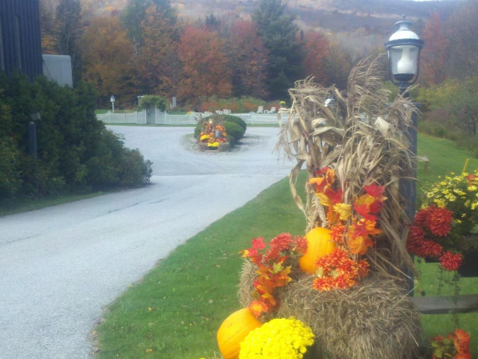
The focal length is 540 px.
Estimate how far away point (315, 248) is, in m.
3.943
